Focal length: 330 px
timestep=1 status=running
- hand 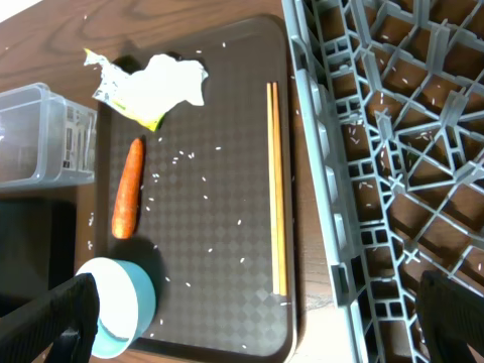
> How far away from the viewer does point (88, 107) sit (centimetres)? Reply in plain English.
Point (88, 107) sits 53 centimeters from the camera.
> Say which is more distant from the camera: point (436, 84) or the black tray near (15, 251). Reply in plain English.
Of point (436, 84) and the black tray near (15, 251), the more distant from the viewpoint is the black tray near (15, 251).
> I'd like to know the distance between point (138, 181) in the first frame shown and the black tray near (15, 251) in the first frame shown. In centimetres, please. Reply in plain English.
The segment joining point (138, 181) in the first frame shown and the black tray near (15, 251) in the first frame shown has a length of 30 centimeters.
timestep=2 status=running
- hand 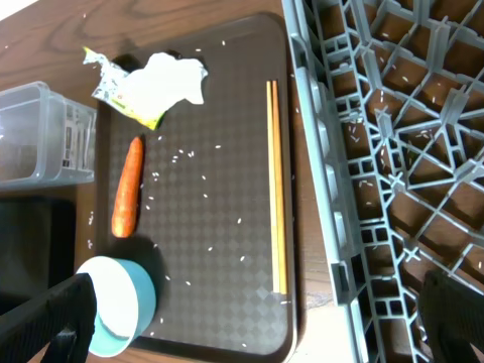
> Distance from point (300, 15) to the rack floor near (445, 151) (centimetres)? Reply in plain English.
The real-world distance between the rack floor near (445, 151) and point (300, 15) is approximately 18 centimeters.
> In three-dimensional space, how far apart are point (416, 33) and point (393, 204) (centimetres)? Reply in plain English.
The segment joining point (416, 33) and point (393, 204) has a length of 17 centimeters.
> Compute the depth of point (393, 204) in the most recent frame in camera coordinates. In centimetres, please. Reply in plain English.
The camera depth at point (393, 204) in the most recent frame is 31 centimeters.
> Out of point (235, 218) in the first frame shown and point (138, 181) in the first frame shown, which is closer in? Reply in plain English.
Weighing point (235, 218) in the first frame shown against point (138, 181) in the first frame shown for camera distance, the nearer is point (235, 218) in the first frame shown.
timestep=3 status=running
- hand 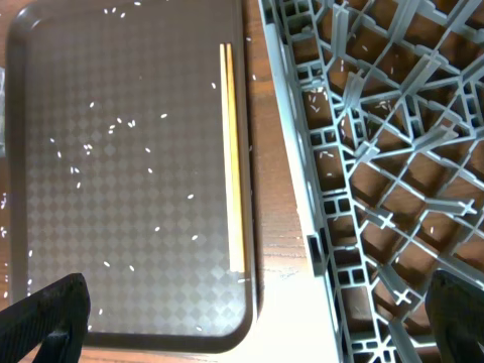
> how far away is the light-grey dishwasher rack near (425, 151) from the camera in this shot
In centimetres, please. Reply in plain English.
From where the picture was taken, the light-grey dishwasher rack near (425, 151) is about 29 centimeters away.
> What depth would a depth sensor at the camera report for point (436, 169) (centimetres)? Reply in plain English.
The z-distance from the camera to point (436, 169) is 29 centimeters.
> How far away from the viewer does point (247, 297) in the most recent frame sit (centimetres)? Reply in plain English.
From where the picture was taken, point (247, 297) in the most recent frame is about 34 centimeters away.
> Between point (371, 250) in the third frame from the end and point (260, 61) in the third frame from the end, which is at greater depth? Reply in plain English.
Between point (371, 250) in the third frame from the end and point (260, 61) in the third frame from the end, the one lying at greater depth is point (260, 61) in the third frame from the end.
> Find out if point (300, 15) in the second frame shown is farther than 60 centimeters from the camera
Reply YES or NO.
NO.
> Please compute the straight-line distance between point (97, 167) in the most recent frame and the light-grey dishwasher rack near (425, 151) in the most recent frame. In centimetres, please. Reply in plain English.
In the real scene, point (97, 167) in the most recent frame and the light-grey dishwasher rack near (425, 151) in the most recent frame are separated by 35 centimeters, point to point.
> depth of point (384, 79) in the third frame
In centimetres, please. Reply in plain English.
Relative to the camera, point (384, 79) in the third frame sits at a depth of 30 centimeters.
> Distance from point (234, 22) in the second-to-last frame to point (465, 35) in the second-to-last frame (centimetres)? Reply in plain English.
Between point (465, 35) in the second-to-last frame and point (234, 22) in the second-to-last frame, the distance is 26 centimeters.
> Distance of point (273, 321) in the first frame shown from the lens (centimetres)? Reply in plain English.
Point (273, 321) in the first frame shown has a depth from the camera of 36 centimeters.
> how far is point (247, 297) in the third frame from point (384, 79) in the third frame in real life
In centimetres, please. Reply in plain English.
Point (247, 297) in the third frame lies at a distance from point (384, 79) in the third frame of about 25 centimeters.
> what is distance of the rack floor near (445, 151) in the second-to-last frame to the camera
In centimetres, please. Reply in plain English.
From the lens, the rack floor near (445, 151) in the second-to-last frame is about 29 centimeters away.
